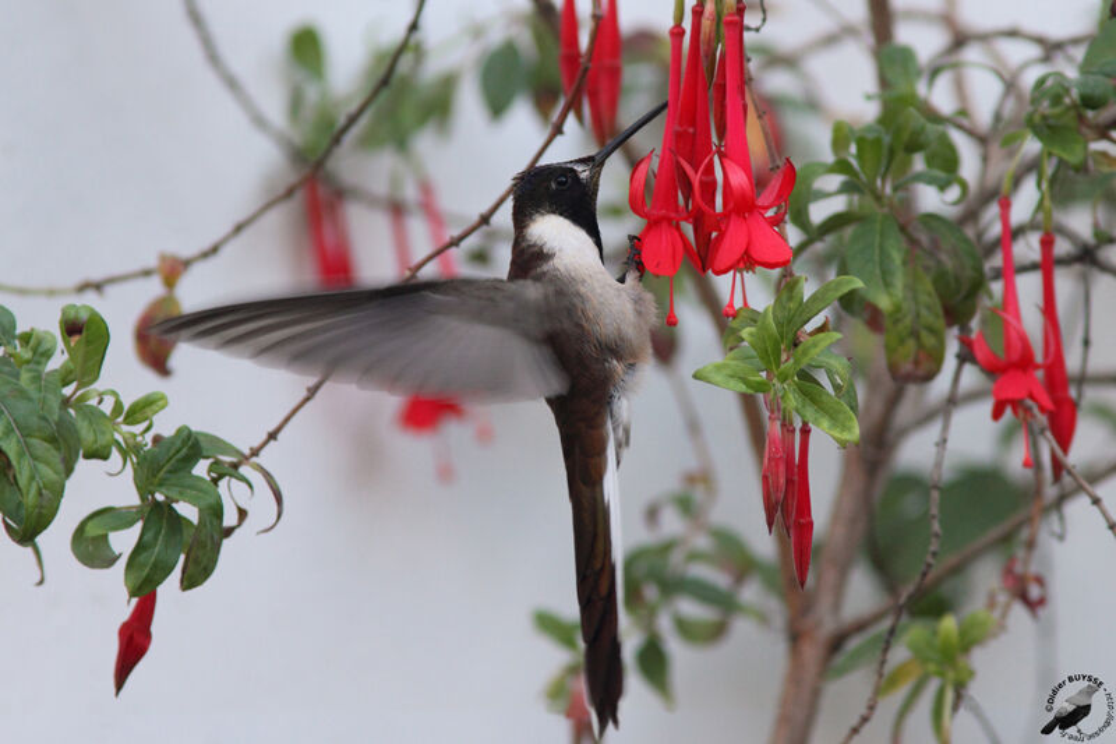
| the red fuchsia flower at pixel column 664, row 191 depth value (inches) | 16 |
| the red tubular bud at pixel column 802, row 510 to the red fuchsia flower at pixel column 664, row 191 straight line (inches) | 3 |
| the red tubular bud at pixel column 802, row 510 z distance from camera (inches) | 15 |
